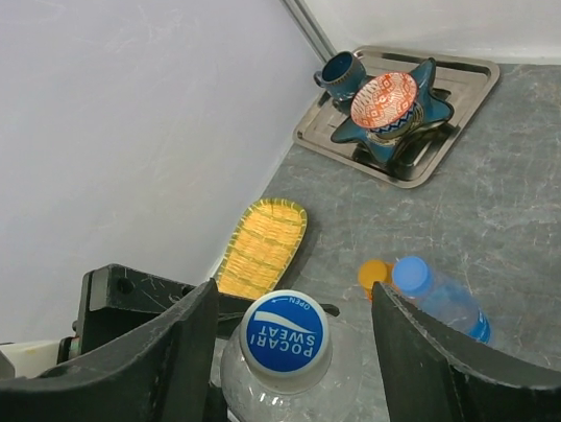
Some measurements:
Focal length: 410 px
Moving right, would the blue bottle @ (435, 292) be retreating from the gripper? Answer: Yep
Relative to the blue cap @ (412, 274), where is the blue bottle @ (435, 292) along the camera's left/right, up/down and forward/back axes? No need to be exact. Answer: Right by 2 cm; down by 2 cm; forward by 1 cm
